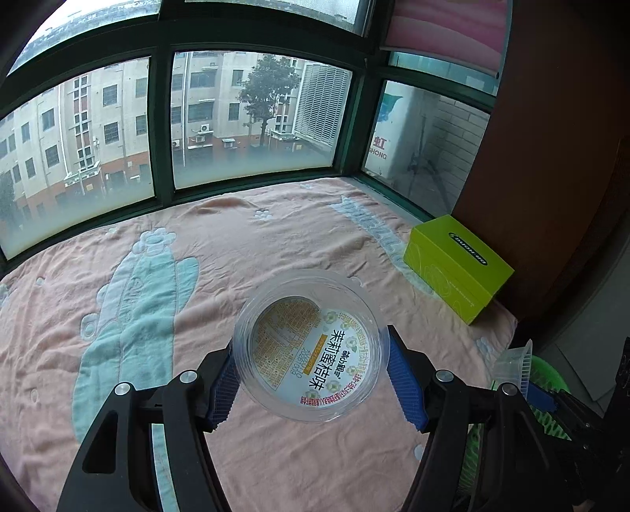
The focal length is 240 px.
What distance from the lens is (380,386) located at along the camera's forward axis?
0.940 feet

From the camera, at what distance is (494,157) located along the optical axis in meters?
0.36

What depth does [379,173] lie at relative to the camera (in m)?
1.03

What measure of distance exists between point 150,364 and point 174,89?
0.56 m

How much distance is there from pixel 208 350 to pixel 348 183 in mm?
708

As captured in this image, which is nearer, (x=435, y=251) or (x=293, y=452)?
(x=293, y=452)

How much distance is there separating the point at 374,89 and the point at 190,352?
2.915 ft

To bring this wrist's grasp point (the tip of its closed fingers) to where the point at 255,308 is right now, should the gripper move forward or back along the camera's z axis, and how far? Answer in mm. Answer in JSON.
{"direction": "back", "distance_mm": 22}

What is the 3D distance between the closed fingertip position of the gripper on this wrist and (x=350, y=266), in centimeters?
34.2

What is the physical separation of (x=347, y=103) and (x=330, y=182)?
0.30 meters

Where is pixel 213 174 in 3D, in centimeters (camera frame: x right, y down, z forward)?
(-28.5, -26.4, 60.5)

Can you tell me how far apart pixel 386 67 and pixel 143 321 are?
0.92 meters

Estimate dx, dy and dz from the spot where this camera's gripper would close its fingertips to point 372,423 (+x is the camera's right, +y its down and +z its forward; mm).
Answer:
(71, 155, 116)

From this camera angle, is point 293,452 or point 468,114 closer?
point 293,452

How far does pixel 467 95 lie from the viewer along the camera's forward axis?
0.42 m

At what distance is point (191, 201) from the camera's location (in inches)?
21.89

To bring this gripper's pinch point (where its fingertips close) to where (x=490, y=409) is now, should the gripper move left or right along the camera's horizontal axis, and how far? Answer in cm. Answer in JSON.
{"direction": "right", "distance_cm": 5.9}

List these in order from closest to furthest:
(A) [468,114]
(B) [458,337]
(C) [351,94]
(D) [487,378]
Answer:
(D) [487,378] → (B) [458,337] → (C) [351,94] → (A) [468,114]

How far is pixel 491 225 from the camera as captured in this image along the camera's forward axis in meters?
0.42

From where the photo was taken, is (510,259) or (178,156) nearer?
(510,259)

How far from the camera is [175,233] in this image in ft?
1.49

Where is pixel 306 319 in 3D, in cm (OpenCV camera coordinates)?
(-0.4, 2.4, 11.2)

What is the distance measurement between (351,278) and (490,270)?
0.27 meters

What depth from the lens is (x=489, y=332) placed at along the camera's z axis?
37.5cm

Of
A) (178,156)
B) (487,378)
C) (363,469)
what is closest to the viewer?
(363,469)

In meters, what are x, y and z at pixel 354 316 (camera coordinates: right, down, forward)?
(0.018, 0.022, 0.111)

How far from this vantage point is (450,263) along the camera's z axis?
39.2 cm
